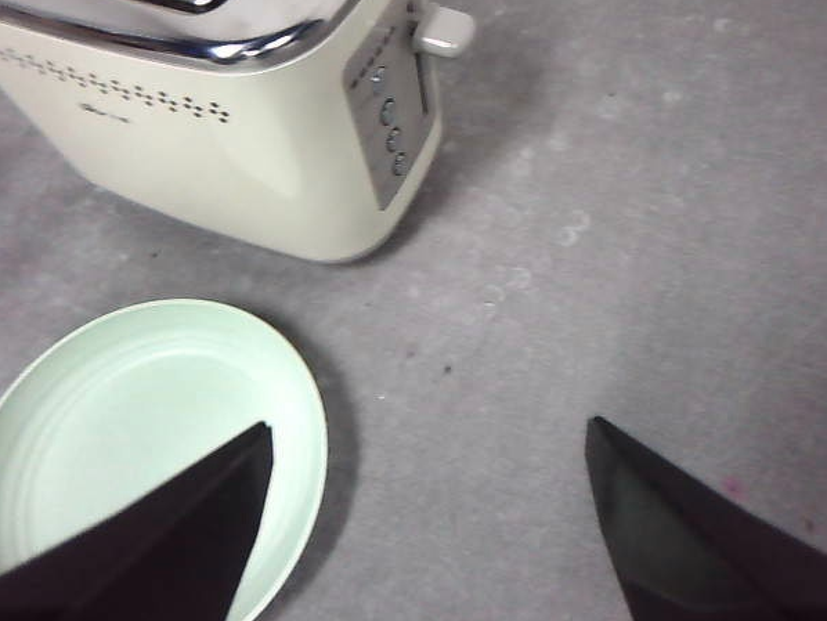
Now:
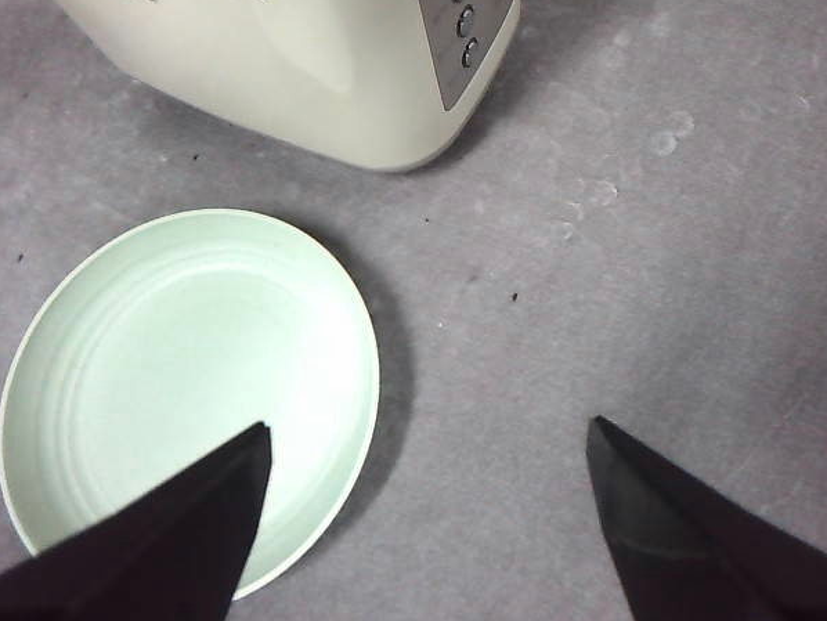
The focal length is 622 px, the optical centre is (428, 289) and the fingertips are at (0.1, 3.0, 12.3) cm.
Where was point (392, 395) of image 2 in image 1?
[339, 464]
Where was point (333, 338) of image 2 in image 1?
[284, 413]
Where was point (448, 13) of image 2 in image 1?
[379, 133]
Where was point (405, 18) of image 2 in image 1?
[343, 137]
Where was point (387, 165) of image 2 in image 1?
[331, 257]
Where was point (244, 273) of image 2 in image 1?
[198, 357]
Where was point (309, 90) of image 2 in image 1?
[262, 195]
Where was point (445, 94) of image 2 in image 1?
[379, 198]
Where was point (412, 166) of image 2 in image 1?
[353, 258]
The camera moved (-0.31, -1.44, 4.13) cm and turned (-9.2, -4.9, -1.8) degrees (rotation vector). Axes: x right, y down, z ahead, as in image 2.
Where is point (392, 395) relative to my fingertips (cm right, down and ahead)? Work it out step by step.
In image 1: (339, 464)
Lens distortion: small
Without the rotation = (339, 464) rotated by (9.2, 4.9, 1.8) degrees = (391, 357)
Disparity in y = 357 - 395 = -38 px
Pixels from centre = 357 - 289 = 68 px
Depth = (focal length * move down - pixels from centre * move ahead) / disparity = (622 * (-1.44) - 68 * 4.13) / (-38) = (-895.68 - 280.84) / (-38) = -1176.52 / (-38) = 31.0 cm
Right of the camera = (x - centre x) * depth / focal length = (392 - 428) * 31.0 / 622 = -1.8 cm
Down from the camera = (y - centre y) * depth / focal length = (395 - 289) * 31.0 / 622 = 5.3 cm
From the fingertips = (right, down, depth) - fingertips = (-1.8, 5.3, 31.0) - (0.1, 3.0, 12.3) = (-1.9, 2.3, 18.7) cm
Between the fingers? no
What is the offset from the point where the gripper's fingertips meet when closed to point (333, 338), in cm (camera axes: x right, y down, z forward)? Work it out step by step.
In image 1: (284, 413)
Lens distortion: small
Without the rotation = (284, 413) rotated by (9.2, 4.9, 1.8) degrees = (339, 307)
Disparity in y = 307 - 338 = -31 px
Pixels from centre = 307 - 289 = 18 px
Depth = (focal length * move down - pixels from centre * move ahead) / disparity = (622 * (-1.44) - 18 * 4.13) / (-31) = (-895.68 - 74.34) / (-31) = -970.02 / (-31) = 31.3 cm
Right of the camera = (x - centre x) * depth / focal length = (333 - 428) * 31.3 / 622 = -4.8 cm
Down from the camera = (y - centre y) * depth / focal length = (338 - 289) * 31.3 / 622 = 2.5 cm
From the fingertips = (right, down, depth) - fingertips = (-4.8, 2.5, 31.3) - (0.1, 3.0, 12.3) = (-4.9, -0.5, 19.0) cm
Between the fingers? no
